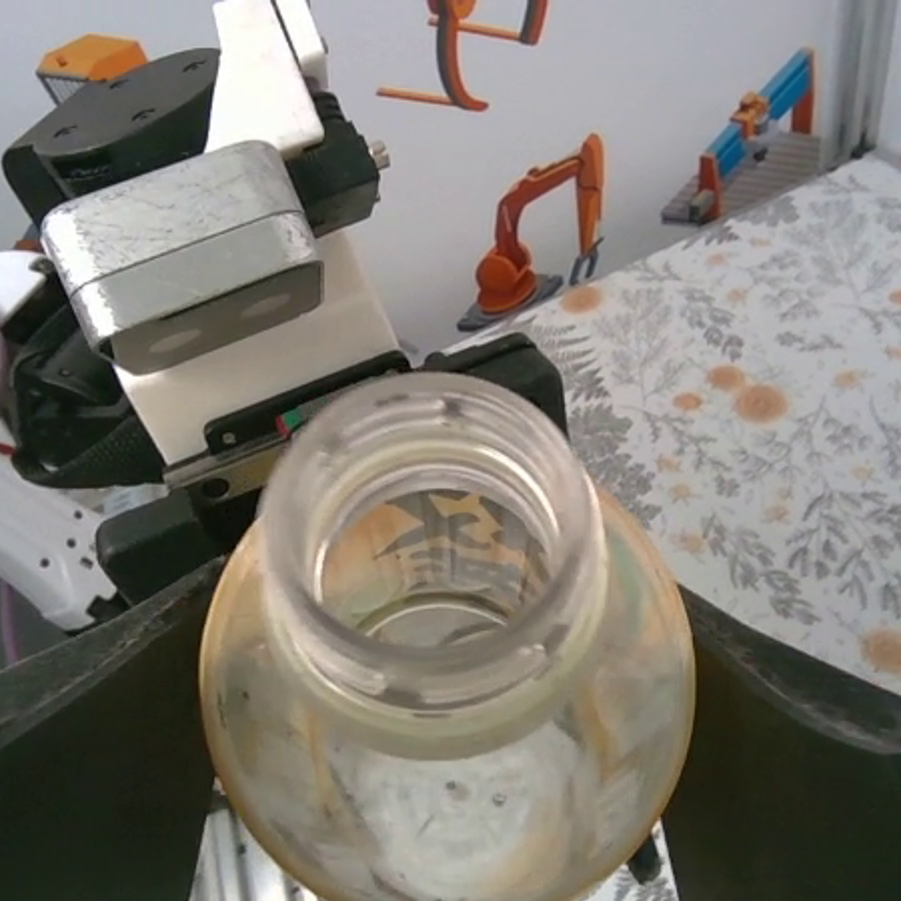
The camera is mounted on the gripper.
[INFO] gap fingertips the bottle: 6 cm
